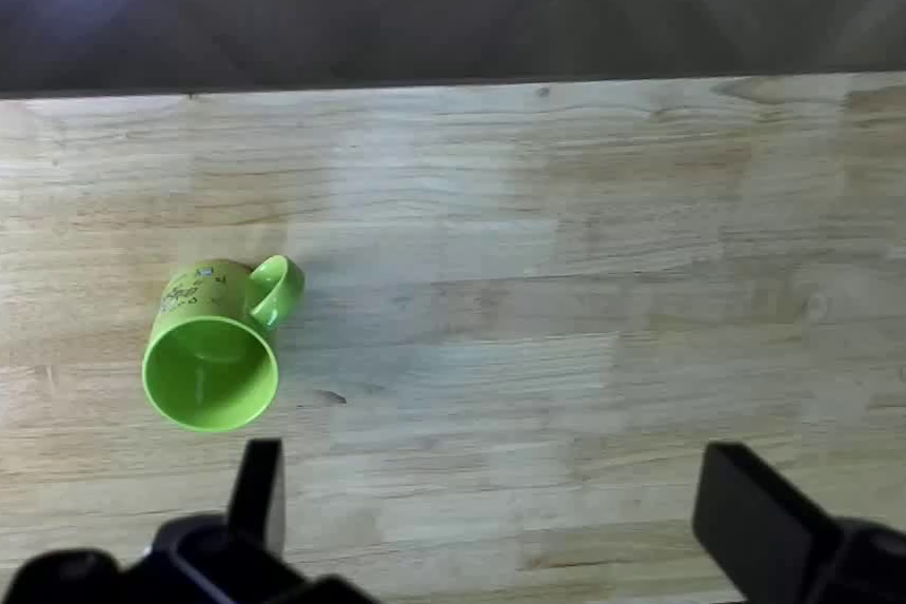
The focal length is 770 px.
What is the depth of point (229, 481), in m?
0.65
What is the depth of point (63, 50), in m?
1.25
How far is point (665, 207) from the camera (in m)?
0.56
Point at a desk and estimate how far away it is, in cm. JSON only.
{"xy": [473, 311], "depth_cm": 59.1}
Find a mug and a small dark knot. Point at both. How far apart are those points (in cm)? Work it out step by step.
Mug: pixel (210, 352), depth: about 57.5 cm
Small dark knot: pixel (330, 397), depth: about 61.8 cm
Difference across the image: about 9.5 cm
Depth difference = 61.8 - 57.5 = 4.3 cm
Distance = sqrt(difference across the image^2 + depth difference^2) = sqrt(9.5^2 + 4.3^2) = 10.4 cm
